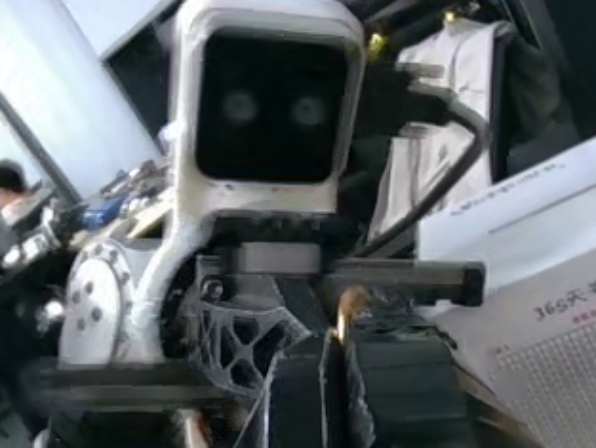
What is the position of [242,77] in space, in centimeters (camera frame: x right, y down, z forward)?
(-1.4, -3.6, 19.1)

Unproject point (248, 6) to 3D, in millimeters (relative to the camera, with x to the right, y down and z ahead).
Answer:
(-12, -52, 188)

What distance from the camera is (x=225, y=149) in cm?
19.8

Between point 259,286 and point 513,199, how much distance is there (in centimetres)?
26.7

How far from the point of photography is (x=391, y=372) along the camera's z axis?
7.3 centimetres

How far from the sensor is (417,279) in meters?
0.191

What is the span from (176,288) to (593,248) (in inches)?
7.64

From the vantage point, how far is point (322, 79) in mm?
194

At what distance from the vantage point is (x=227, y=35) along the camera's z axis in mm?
186

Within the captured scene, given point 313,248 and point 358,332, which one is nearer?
point 358,332

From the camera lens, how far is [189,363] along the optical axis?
18.3 centimetres

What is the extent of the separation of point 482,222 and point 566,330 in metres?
0.092

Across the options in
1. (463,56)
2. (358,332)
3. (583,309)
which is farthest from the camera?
(463,56)

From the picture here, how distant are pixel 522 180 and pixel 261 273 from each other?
0.285 m

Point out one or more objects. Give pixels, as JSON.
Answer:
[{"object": "coin", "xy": [341, 309]}]

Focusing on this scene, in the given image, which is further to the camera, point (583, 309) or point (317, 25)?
point (583, 309)

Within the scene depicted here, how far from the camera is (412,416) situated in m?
0.066

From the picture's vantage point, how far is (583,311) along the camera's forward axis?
1.067 feet
